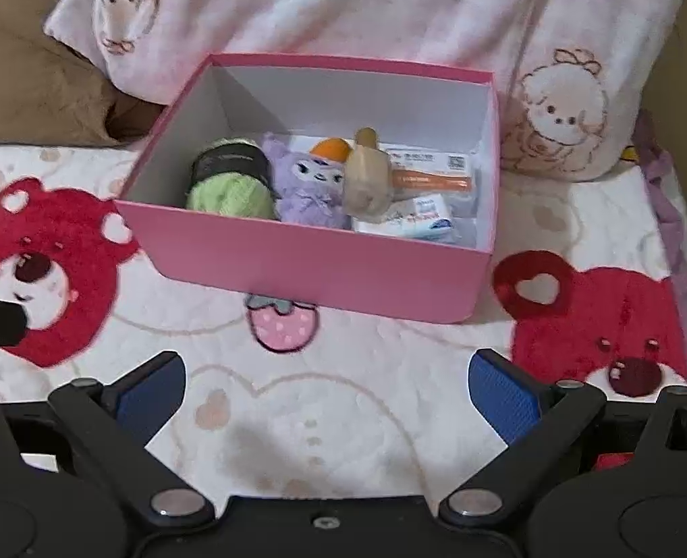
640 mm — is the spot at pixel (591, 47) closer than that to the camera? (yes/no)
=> yes
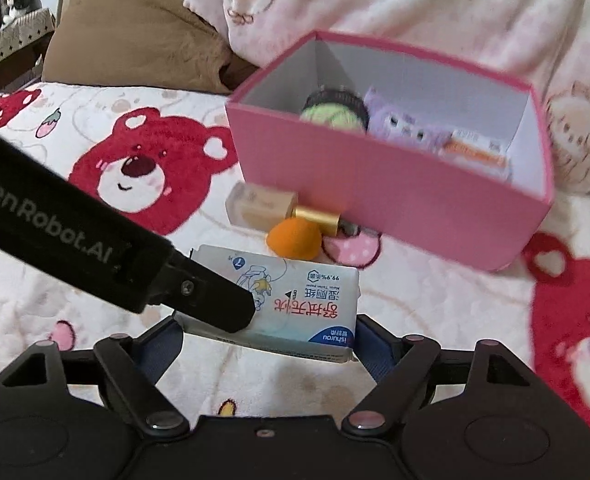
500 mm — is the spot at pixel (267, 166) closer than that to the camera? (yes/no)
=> yes
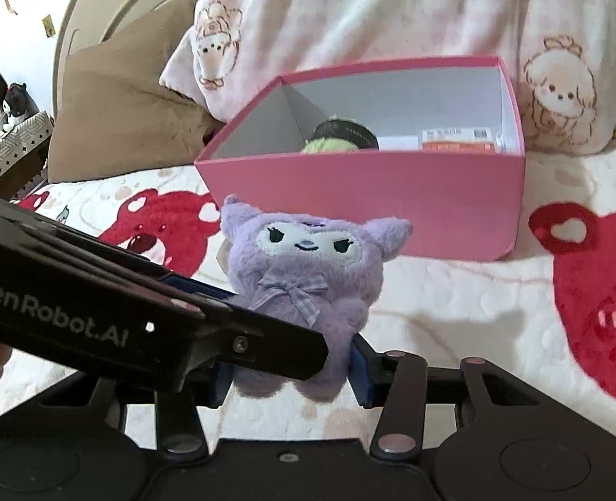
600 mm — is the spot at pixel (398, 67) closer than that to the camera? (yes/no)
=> yes
